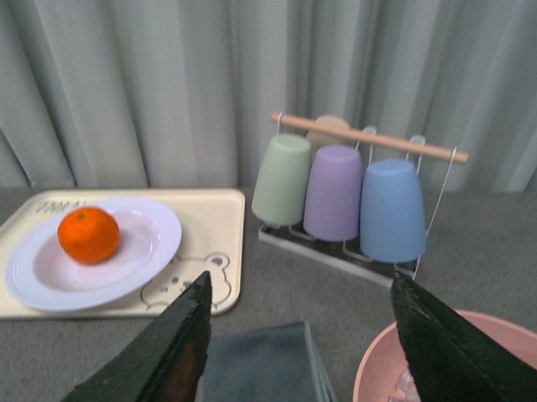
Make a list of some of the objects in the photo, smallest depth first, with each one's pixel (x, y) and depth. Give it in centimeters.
dark gray cloth: [278, 363], 34.8 cm
blue cup: [393, 224], 38.5 cm
purple cup: [331, 213], 42.1 cm
white plate: [39, 274], 43.8 cm
orange fruit: [90, 235], 43.9 cm
green cup: [278, 198], 45.2 cm
cup drying rack: [347, 256], 47.9 cm
cream tray: [212, 220], 56.8 cm

